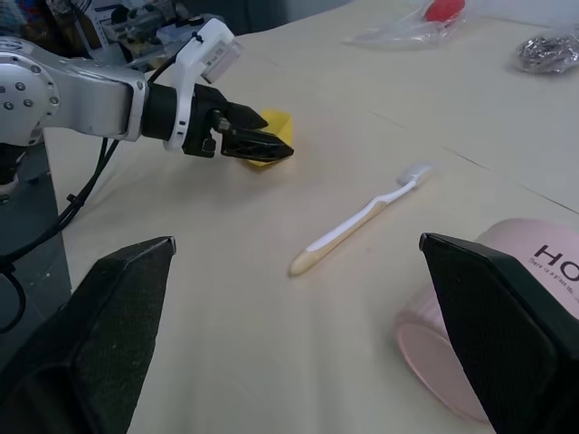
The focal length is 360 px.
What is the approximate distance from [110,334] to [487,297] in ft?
0.239

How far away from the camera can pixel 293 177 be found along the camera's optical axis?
1.296ft

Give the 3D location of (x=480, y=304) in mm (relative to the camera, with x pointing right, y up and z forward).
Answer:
(41, -19, 73)

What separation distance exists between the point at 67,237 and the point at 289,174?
25.1 cm

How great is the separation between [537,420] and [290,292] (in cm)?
22.9

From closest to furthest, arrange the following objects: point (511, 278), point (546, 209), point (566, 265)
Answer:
point (511, 278)
point (566, 265)
point (546, 209)

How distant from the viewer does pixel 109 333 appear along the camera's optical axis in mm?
63

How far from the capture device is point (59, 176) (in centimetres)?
44.4

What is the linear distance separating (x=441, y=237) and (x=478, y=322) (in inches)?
1.14

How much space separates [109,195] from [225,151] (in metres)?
0.180

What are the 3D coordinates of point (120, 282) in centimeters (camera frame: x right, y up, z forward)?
(-3.1, -1.3, 6.9)

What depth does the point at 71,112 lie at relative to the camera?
11.28 inches

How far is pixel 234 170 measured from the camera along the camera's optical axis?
420 millimetres

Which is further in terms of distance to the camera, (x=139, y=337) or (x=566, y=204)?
(x=566, y=204)

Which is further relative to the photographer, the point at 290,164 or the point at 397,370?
the point at 290,164

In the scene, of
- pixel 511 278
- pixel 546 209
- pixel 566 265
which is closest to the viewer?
pixel 511 278

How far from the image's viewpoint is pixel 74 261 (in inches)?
13.97

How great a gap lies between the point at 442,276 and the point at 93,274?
82mm

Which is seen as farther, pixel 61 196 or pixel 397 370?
pixel 61 196

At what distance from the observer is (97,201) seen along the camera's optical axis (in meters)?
0.425

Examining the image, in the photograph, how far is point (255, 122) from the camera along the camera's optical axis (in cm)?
36.3

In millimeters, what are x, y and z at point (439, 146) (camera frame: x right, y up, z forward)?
(176, 78, 396)

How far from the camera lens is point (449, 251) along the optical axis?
88 mm
